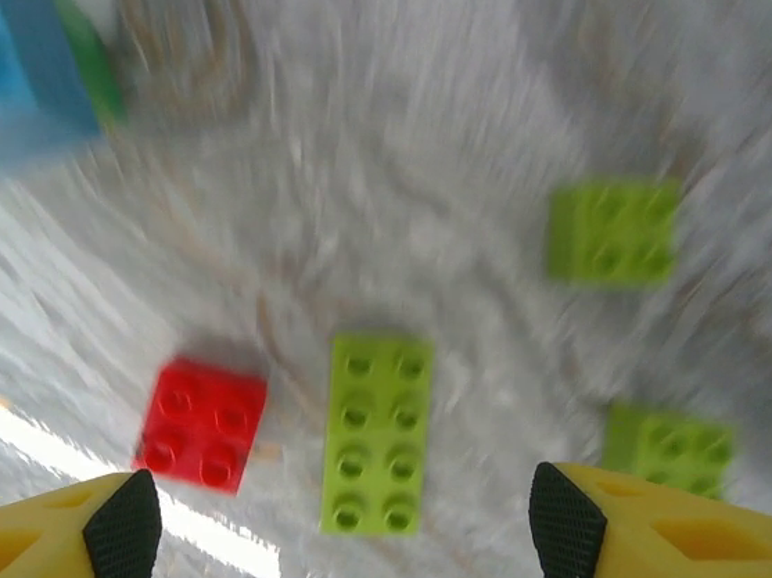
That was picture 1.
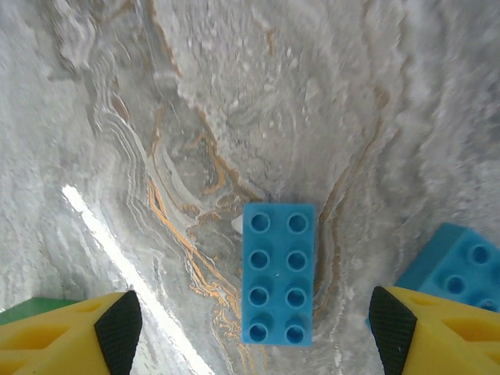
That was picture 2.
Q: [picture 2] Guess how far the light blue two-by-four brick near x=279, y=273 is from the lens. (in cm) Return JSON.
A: {"result_cm": 13}
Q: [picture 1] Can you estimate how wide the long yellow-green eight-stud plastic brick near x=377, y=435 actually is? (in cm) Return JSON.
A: {"result_cm": 3}
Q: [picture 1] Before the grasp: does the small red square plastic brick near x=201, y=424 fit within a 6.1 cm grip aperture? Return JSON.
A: {"result": true}
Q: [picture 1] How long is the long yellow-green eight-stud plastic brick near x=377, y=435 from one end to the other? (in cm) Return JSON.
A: {"result_cm": 6}
